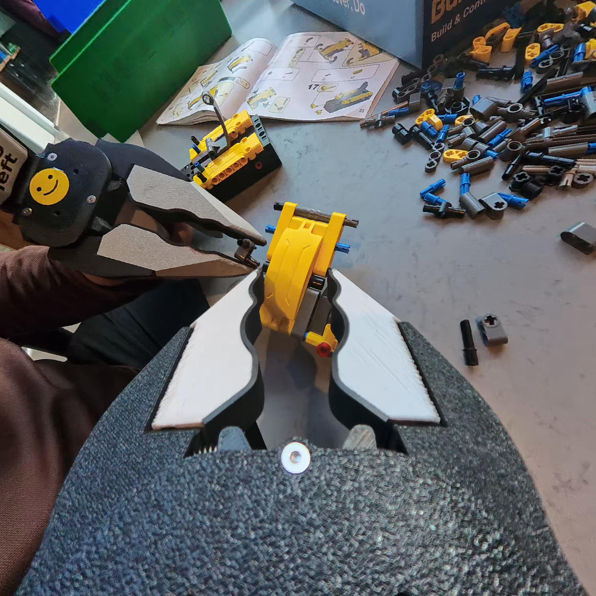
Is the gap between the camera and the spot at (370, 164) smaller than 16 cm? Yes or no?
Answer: no
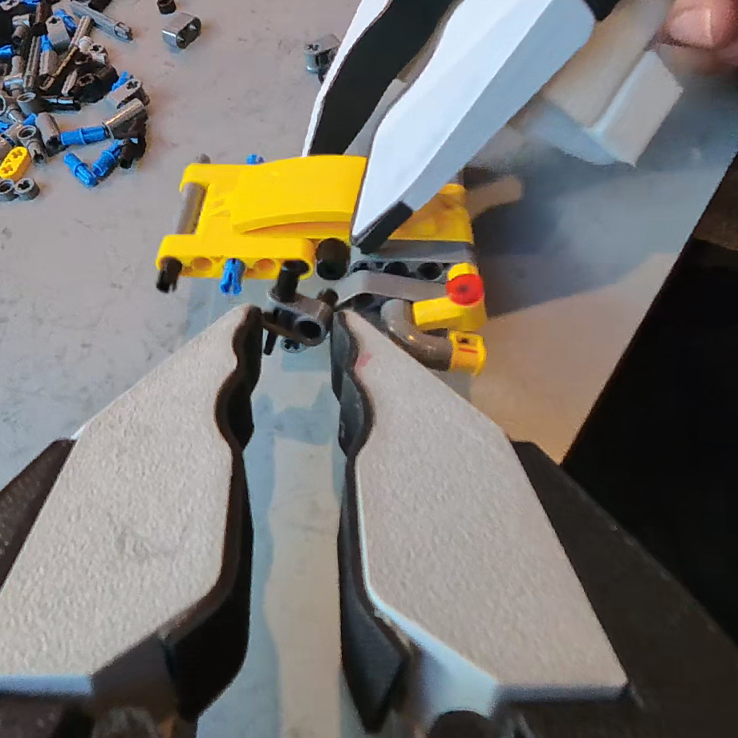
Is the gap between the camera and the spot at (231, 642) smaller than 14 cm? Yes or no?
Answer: yes
